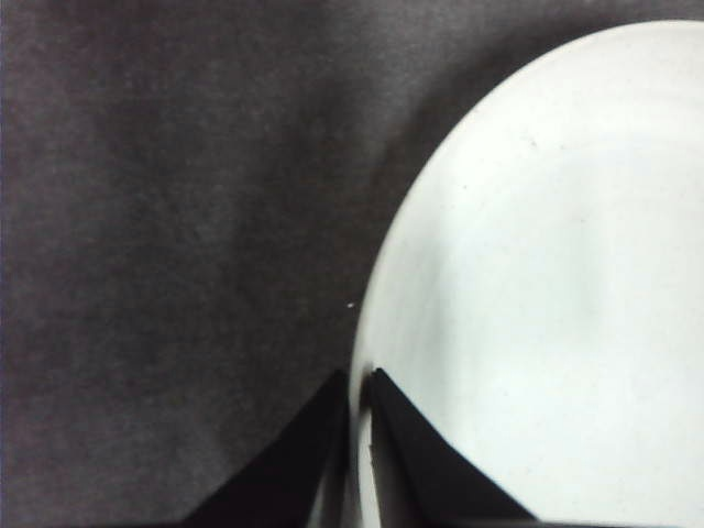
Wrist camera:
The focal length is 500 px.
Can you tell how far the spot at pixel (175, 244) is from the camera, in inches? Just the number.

5.1

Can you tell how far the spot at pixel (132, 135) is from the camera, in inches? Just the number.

5.1

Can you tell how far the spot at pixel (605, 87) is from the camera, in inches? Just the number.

5.6

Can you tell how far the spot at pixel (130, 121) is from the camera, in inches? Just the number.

5.1

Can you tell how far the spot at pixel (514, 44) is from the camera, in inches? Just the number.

5.9

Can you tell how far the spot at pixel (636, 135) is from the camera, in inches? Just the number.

5.9

